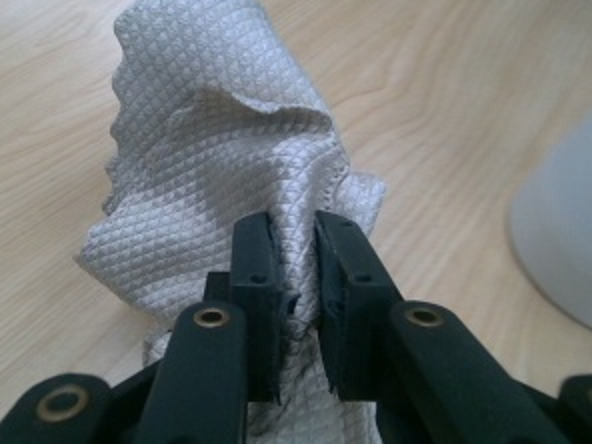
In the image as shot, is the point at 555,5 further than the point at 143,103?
Yes

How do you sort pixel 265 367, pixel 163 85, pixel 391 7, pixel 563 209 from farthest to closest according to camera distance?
1. pixel 391 7
2. pixel 563 209
3. pixel 163 85
4. pixel 265 367

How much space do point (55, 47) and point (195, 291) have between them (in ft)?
0.621

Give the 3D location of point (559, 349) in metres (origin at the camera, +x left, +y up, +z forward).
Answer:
(-0.096, -0.047, 0.170)

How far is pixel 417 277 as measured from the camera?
0.584 feet

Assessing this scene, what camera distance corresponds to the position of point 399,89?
230 millimetres

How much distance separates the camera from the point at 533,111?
9.11 inches

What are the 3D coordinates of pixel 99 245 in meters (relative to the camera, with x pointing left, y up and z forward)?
(0.053, -0.006, 0.111)

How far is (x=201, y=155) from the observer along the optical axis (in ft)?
0.354

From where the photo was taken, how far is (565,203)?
0.163m

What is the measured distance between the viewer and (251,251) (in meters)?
0.083

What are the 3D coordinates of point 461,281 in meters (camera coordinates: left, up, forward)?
(-0.064, -0.023, 0.179)

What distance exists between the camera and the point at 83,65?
217mm

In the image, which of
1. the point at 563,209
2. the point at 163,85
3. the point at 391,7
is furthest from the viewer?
the point at 391,7

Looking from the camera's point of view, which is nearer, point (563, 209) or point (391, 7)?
point (563, 209)

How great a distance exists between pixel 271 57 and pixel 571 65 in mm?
224

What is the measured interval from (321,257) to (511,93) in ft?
0.630

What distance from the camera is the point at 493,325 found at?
17.1 centimetres

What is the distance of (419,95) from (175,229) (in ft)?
0.537

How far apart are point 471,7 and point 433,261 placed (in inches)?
6.92

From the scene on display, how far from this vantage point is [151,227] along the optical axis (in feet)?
0.368

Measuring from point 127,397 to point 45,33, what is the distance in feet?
0.785

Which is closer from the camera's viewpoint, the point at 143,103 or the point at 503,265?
the point at 143,103
